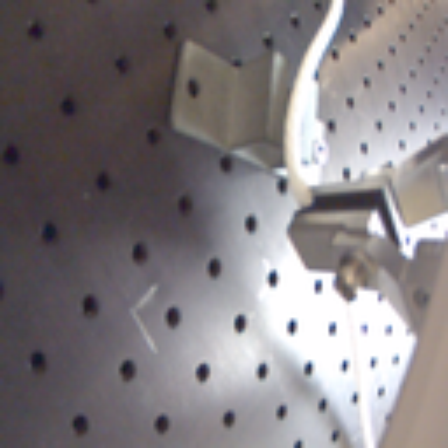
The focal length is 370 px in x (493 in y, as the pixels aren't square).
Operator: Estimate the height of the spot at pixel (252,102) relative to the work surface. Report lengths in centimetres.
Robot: 1.8
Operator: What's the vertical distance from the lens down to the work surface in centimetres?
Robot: 13.0
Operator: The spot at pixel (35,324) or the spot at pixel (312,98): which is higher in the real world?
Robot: spot at pixel (312,98)
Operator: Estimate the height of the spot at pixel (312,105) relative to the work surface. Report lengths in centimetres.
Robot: 2.8
